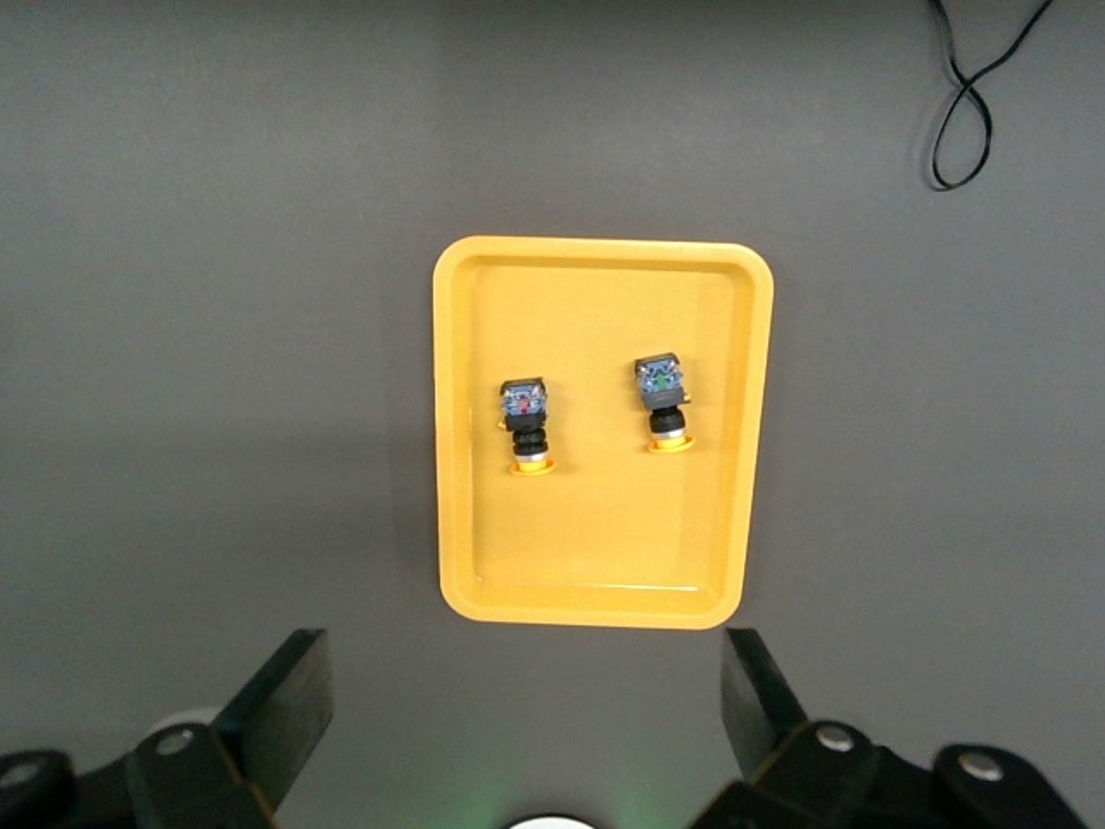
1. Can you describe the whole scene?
A grey surface is seen from above, with a rounded rectangular yellow tray near the middle holding two small parts that look like push-button switches. A thin black cable makes a loop at the top right. The dark fingers of a gripper reach in from the bottom corners.
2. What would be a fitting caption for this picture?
Gripper facing two small parts in a tray
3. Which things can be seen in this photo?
A yellow tray, two small switch-like parts, a looped black cable, black gripper fingers and part of a white rounded object on a grey surface.
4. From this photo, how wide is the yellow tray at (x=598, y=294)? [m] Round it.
0.27 m
